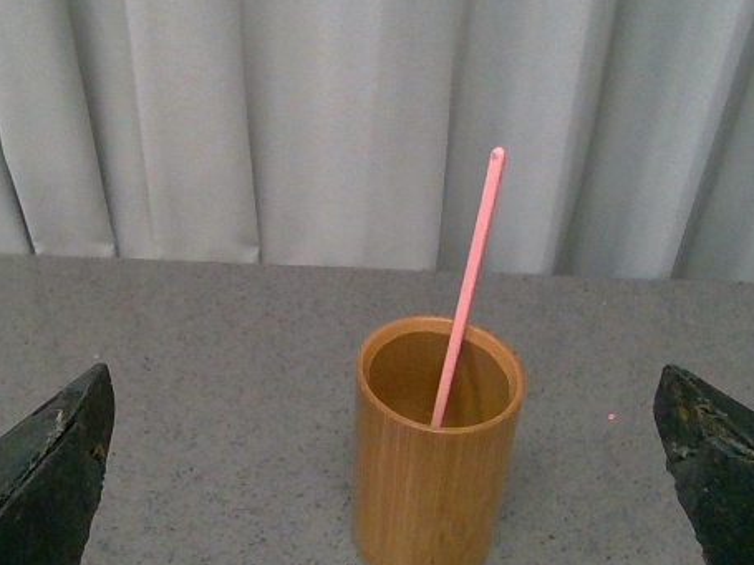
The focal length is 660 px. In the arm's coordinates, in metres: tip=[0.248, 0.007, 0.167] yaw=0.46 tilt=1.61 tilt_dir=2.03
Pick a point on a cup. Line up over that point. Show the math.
Cup: at (428, 482)
Going straight down, the gripper lands: below the picture
Offset right in the picture ≈ 0.039 m
Offset up in the picture ≈ 0.142 m
Picture right, in the arm's axes = (cos(yaw), sin(yaw)) = (cos(0.46), sin(0.46)) = (0.896, 0.444)
Picture up, in the arm's axes = (-sin(yaw), cos(yaw)) = (-0.444, 0.896)
Move = offset right * picture right + offset up * picture up = 0.039 * (0.896, 0.444) + 0.142 * (-0.444, 0.896) = (-0.028, 0.145) m
Goal = tip + move = (0.248, 0.007) + (-0.028, 0.145) = (0.220, 0.152) m
Length of the move = sqrt((-0.028)^2 + 0.145^2) = 0.148 m
Lined up before the move (within 0.02 m)? 0.148 >= 0.02, so no
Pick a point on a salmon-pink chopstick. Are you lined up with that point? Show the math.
Salmon-pink chopstick: at (494, 168)
Going straight down, the gripper lands: below the picture
Offset right in the picture ≈ 0.081 m
Offset up in the picture ≈ 0.237 m
Picture right, in the arm's axes = (cos(yaw), sin(yaw)) = (cos(0.46), sin(0.46)) = (0.896, 0.444)
Picture up, in the arm's axes = (-sin(yaw), cos(yaw)) = (-0.444, 0.896)
Move = offset right * picture right + offset up * picture up = 0.081 * (0.896, 0.444) + 0.237 * (-0.444, 0.896) = (-0.033, 0.248) m
Goal = tip + move = (0.248, 0.007) + (-0.033, 0.248) = (0.215, 0.255) m
Length of the move = sqrt((-0.033)^2 + 0.248^2) = 0.250 m
Lined up (within 0.02 m)? 0.250 >= 0.02, so no
